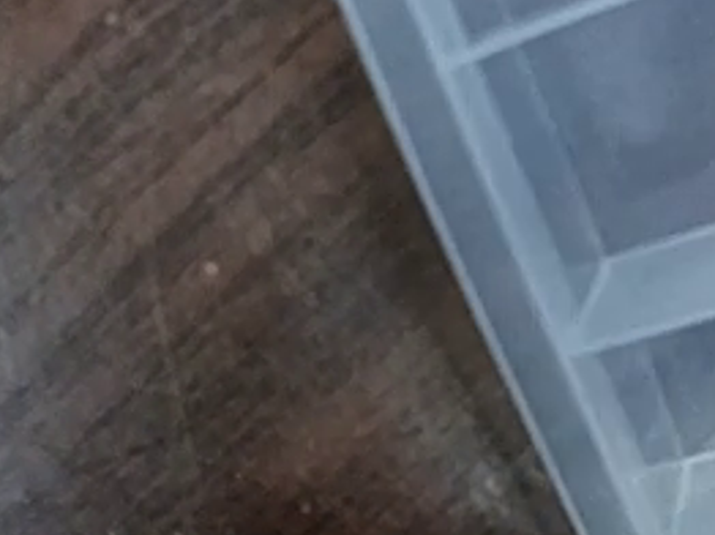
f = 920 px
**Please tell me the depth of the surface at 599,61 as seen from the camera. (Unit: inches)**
Approximately 3.2 inches.

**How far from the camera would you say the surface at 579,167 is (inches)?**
Approximately 3.3 inches.

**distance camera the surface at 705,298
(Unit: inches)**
Approximately 3.3 inches.

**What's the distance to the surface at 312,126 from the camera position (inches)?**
Approximately 3.3 inches.

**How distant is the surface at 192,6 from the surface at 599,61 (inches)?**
Approximately 1.5 inches.

